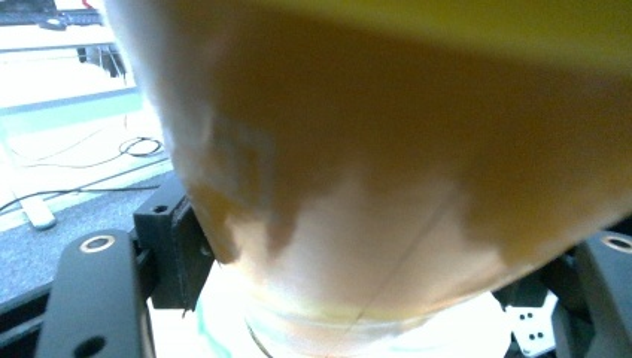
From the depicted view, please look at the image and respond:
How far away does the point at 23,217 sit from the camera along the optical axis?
1.349 meters

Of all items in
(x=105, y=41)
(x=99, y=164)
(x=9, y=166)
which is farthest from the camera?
(x=99, y=164)

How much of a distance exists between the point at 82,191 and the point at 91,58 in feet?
5.412

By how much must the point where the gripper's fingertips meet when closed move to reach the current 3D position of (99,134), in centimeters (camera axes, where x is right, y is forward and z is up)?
(-136.9, 190.0, 27.9)

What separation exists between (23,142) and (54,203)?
0.707 meters

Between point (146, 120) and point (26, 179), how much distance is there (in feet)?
2.787

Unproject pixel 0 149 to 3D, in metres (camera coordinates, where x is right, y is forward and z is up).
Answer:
(-1.353, 1.380, 0.126)

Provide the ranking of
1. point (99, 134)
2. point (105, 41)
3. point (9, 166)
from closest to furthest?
1. point (105, 41)
2. point (9, 166)
3. point (99, 134)

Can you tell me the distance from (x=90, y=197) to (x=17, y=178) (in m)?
0.334

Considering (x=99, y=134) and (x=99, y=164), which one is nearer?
(x=99, y=164)

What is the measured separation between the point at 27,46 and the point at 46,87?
1.353 metres

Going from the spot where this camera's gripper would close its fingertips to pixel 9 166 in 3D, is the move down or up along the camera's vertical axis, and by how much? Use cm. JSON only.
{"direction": "up", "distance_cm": 6.2}

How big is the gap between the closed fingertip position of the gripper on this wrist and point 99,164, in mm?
2011

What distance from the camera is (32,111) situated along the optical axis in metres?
1.416

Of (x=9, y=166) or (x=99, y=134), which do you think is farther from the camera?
(x=99, y=134)

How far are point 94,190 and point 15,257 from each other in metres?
0.434

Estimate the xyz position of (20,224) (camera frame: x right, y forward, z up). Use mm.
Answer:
(-1209, 1312, -185)

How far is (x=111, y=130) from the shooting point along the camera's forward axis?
207.5cm

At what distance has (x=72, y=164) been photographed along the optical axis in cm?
170.8

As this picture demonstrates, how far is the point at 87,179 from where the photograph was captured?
63.64 inches

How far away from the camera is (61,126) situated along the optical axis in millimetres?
1533

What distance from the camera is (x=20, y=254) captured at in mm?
1192

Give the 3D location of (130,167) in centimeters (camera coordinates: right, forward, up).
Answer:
(-101.1, 175.2, 6.2)

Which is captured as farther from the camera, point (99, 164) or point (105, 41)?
point (99, 164)

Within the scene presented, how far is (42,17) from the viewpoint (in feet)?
3.870

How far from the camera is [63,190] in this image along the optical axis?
152.2cm
